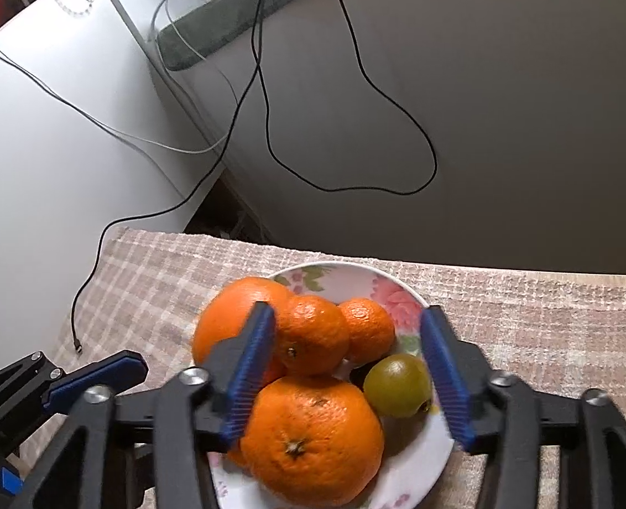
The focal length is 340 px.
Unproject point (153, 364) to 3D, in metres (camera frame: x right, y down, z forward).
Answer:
(-0.153, 0.107, 0.288)

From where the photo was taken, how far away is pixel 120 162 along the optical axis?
0.503 metres

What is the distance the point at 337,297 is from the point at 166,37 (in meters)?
0.513

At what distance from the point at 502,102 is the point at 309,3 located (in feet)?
0.879

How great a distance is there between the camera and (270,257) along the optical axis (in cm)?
30.5

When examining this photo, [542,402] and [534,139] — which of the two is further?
[534,139]

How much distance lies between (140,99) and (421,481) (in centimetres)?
64.7

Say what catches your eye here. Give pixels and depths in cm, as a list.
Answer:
- green fruit [396,384]: 14.9 cm

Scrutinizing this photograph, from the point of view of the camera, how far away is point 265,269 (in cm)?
29.8

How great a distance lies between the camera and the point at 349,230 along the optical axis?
2.356 ft

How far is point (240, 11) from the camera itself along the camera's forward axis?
1.207 ft

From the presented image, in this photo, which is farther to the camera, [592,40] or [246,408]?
[592,40]

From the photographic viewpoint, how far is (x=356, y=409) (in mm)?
145

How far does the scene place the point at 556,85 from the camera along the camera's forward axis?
11.23 inches

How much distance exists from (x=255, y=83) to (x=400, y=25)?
0.247 meters

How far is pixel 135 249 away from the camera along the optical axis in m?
0.419

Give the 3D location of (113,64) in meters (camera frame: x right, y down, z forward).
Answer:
(-0.354, -0.313, 0.446)

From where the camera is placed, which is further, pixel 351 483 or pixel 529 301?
pixel 529 301
